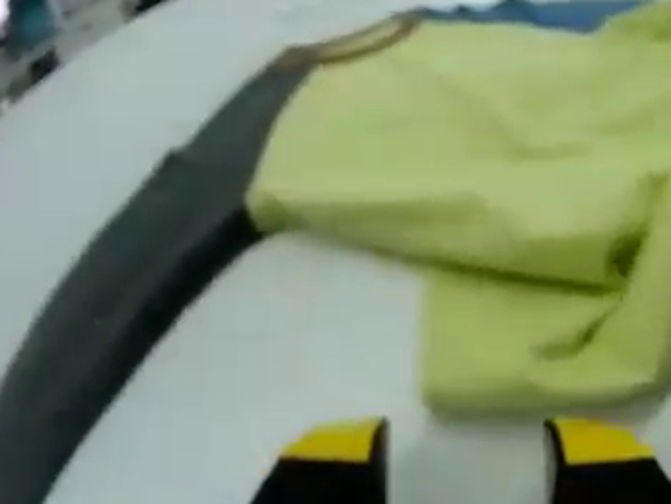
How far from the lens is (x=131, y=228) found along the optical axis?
0.830 feet

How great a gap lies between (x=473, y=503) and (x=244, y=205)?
0.595 ft

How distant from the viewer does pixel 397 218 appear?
183mm

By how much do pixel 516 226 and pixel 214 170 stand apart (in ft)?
0.637

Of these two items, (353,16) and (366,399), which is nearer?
(366,399)

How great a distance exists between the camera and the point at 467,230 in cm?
16.7

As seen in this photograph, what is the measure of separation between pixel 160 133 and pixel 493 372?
1.077ft

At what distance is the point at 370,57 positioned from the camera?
1.050 ft

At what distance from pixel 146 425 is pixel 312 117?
21.2 cm

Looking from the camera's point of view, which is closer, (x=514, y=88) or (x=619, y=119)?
(x=619, y=119)

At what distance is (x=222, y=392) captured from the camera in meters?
0.168

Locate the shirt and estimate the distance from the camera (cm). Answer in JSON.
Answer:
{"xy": [543, 183], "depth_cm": 16.3}

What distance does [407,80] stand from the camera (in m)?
0.280

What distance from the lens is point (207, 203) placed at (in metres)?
0.243

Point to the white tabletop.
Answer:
(117,84)

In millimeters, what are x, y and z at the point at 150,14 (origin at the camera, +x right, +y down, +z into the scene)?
(-476, -523, 784)

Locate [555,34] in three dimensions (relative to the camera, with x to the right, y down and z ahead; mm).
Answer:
(182, -198, 293)

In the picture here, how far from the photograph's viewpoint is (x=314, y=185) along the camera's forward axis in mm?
207

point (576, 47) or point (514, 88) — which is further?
point (576, 47)
